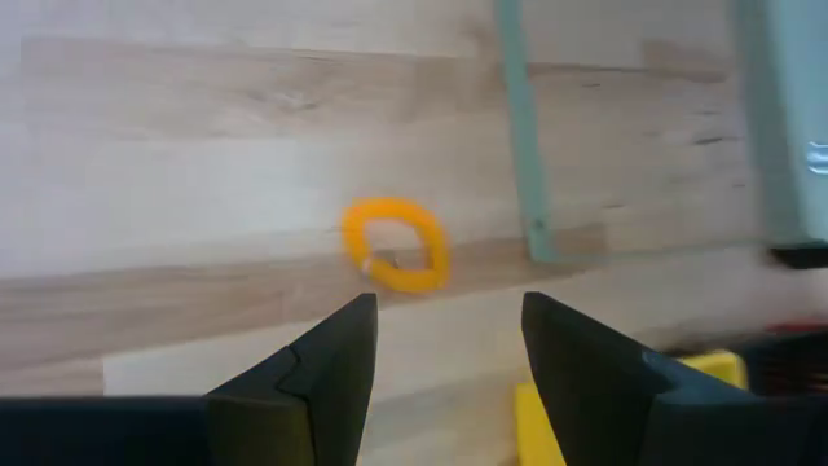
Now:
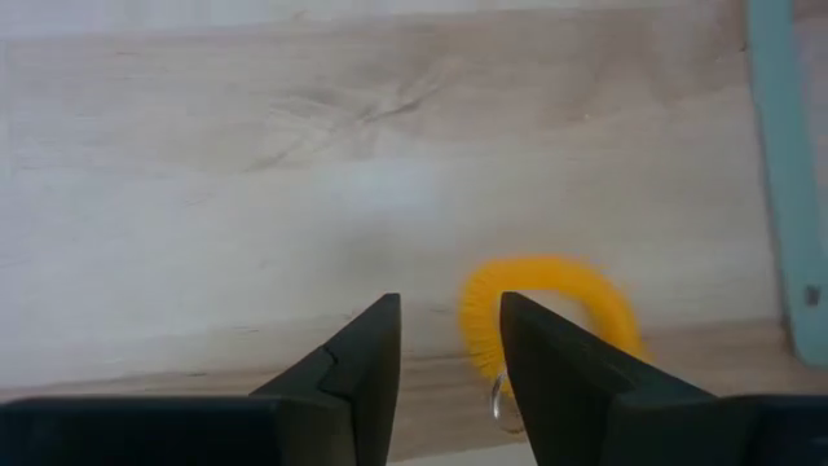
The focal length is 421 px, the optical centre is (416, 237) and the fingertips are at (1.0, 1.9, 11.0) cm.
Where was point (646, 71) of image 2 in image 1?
[449, 96]
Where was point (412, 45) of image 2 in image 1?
[314, 69]
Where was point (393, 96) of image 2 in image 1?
[301, 98]
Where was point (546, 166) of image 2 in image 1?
[392, 147]
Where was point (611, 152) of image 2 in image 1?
[429, 141]
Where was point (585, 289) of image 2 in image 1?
[417, 219]
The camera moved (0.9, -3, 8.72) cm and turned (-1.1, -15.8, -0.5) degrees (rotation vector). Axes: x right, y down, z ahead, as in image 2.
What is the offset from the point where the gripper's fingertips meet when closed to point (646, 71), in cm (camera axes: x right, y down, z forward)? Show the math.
Same point in image 1: (449, 96)
Lens distortion: small
With the camera's turn undone = (449, 96) rotated by (1.1, 15.8, 0.5) degrees = (574, 78)
Parallax in x = 574 - 646 = -72 px
Pixels from centre = 574 - 416 = 158 px
Depth = (focal length * move right - pixels from centre * move ahead) / parallax = (421 * 0.9 - 158 * 8.72) / (-72) = (378.9 - 1377.76) / (-72) = -998.86 / (-72) = 13.9 cm
Right of the camera = (x - centre x) * depth / focal length = (646 - 416) * 13.9 / 421 = 7.6 cm
Down from the camera = (y - centre y) * depth / focal length = (71 - 237) * 13.9 / 421 = -5.5 cm
Offset = (right, down, depth) - fingertips = (7.6, -5.5, 13.9) - (1.0, 1.9, 11.0) = (6.6, -7.4, 2.9) cm
Between the fingers? no
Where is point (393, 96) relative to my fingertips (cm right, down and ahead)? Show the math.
Same point in image 1: (301, 98)
Lens distortion: small, but the point shifts too little to triangulate reliably
Estimated depth ~ 13.1 cm
Right of the camera = (x - centre x) * depth / focal length = (393 - 416) * 13.1 / 421 = -0.7 cm
Down from the camera = (y - centre y) * depth / focal length = (96 - 237) * 13.1 / 421 = -4.4 cm
Offset = (right, down, depth) - fingertips = (-0.7, -4.4, 13.1) - (1.0, 1.9, 11.0) = (-1.7, -6.3, 2.1) cm
Between the fingers? no
